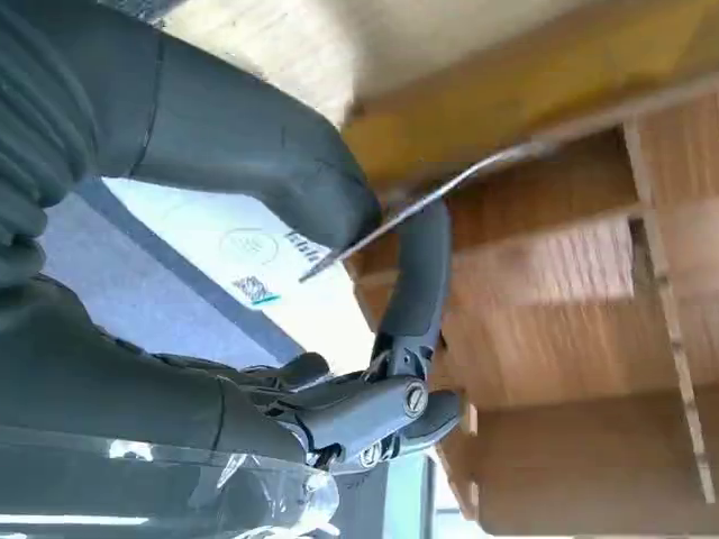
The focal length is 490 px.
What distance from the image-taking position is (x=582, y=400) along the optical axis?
0.824 feet

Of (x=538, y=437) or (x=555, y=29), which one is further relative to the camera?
(x=538, y=437)

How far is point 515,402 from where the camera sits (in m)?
0.27

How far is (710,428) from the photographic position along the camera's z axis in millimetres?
213

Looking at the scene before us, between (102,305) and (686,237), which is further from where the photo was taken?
(102,305)

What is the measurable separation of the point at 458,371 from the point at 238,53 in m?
0.19

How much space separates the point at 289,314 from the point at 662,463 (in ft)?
0.80

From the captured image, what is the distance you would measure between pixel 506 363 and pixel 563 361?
0.03m

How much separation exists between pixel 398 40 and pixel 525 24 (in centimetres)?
4.9

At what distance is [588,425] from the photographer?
9.51 inches

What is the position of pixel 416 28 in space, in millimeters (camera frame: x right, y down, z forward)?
(23, -95, 190)

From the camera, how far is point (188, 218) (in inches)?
9.87

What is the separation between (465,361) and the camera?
257 millimetres

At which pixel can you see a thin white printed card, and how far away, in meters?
(282, 276), 0.275 meters

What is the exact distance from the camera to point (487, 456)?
0.26 meters

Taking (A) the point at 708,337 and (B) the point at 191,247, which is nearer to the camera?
(A) the point at 708,337

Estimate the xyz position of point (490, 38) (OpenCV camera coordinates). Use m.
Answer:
(0.051, -0.090, 0.187)

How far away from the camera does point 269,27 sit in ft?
0.65
